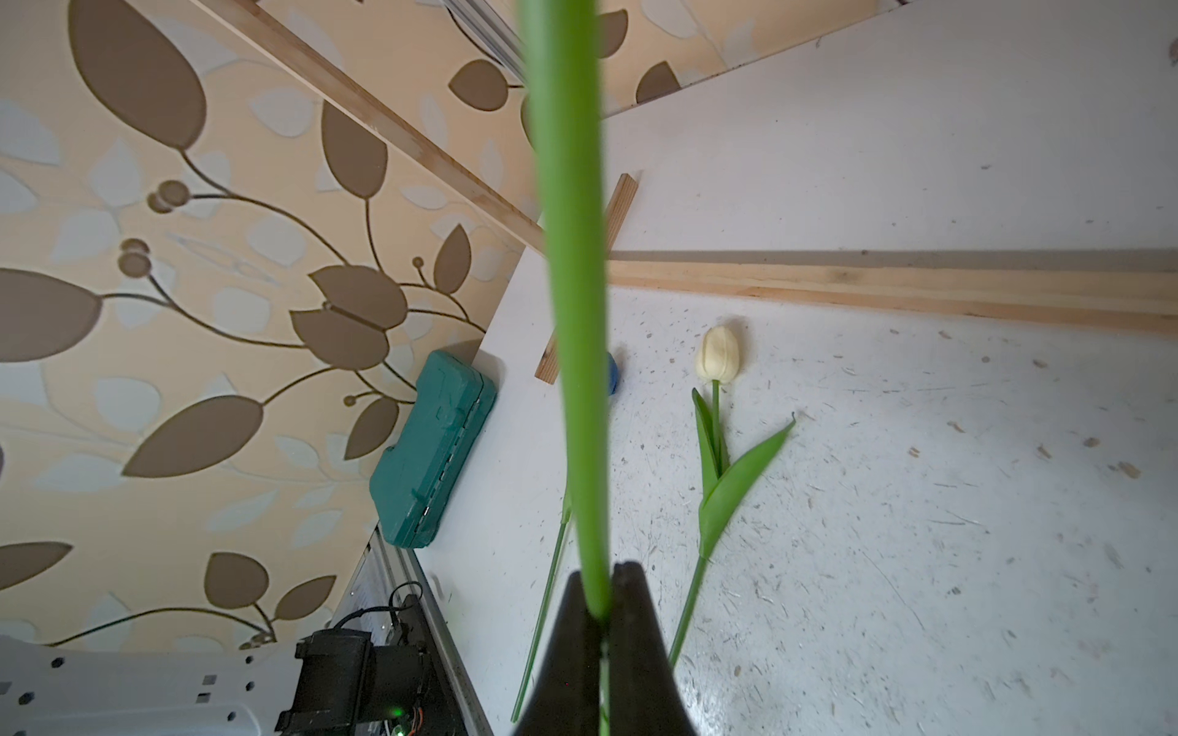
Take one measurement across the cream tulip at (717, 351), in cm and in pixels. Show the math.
True size ≈ 4.0 cm
Opposite edges: (717, 326), (717, 380)
Apparent size = 380 - 326 = 54 px
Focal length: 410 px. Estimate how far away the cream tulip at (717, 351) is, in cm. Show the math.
Distance from the camera = focal length × true size / apparent size = 410 × 4.0 / 54 = 30.4 cm
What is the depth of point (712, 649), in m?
0.278
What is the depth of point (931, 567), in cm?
21.7
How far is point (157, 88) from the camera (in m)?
0.474
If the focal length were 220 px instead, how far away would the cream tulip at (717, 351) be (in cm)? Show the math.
Distance from the camera = focal length × true size / apparent size = 220 × 4.0 / 54 = 16.3 cm
